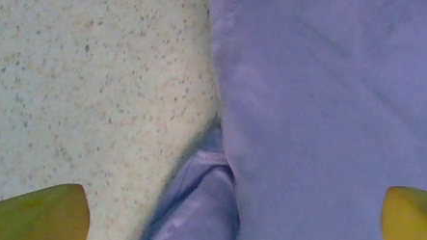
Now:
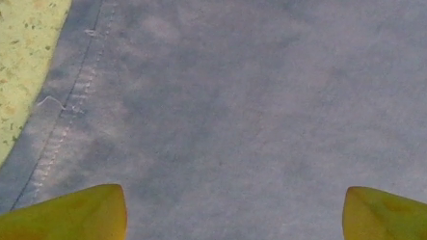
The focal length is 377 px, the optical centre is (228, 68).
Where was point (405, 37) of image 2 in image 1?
[366, 173]
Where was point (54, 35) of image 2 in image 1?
[140, 193]
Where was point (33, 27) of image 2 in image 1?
[127, 190]
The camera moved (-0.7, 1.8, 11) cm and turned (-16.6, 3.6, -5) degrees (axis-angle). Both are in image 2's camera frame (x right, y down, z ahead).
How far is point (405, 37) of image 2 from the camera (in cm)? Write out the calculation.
In image 1: (366, 173)
Lens distortion: small
With the camera's turn undone = (366, 173) rotated by (16.6, -3.6, 5) degrees = (330, 70)
Shift in x = 330 − 405 = -75 px
Pixels from centre = 330 − 228 = 102 px
Depth = (focal length × move right − pixels from centre × move ahead) / shift = (377 × (-0.7) − 102 × 11) / (-75) = (-263.9 − 1122) / (-75) = -1385.9 / (-75) = 18.5 cm
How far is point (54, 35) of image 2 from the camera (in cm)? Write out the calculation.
In image 1: (140, 193)
Lens distortion: small
With the camera's turn undone = (140, 193) rotated by (16.6, -3.6, 5) degrees = (114, 72)
Shift in x = 114 − 54 = 60 px
Pixels from centre = 114 − 228 = -114 px
Depth = (focal length × move right − pixels from centre × move ahead) / shift = (377 × (-0.7) − (-114) × 11) / 60 = (-263.9 − (-1254)) / 60 = 990.1 / 60 = 16.5 cm
